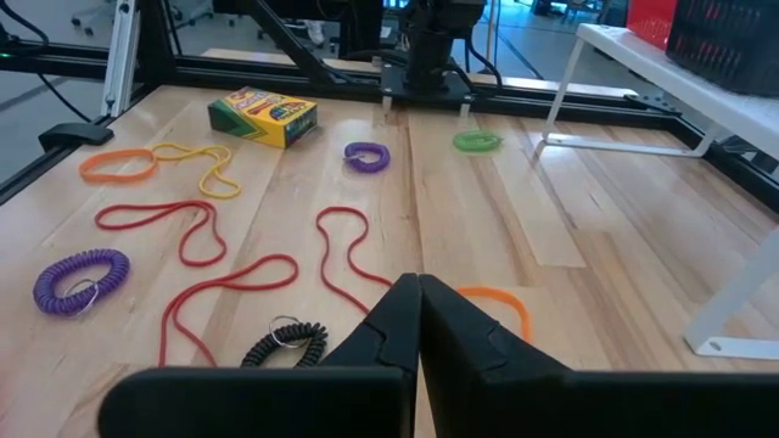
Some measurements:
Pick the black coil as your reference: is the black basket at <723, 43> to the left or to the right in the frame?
right
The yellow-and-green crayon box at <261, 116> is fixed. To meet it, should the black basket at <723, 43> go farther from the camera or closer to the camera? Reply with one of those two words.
farther
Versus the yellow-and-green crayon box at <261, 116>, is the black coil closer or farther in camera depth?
closer
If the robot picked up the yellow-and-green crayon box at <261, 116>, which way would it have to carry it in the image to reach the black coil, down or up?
down
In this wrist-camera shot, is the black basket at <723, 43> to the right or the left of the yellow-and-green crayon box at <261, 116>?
right
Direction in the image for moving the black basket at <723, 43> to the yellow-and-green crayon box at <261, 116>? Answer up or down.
down
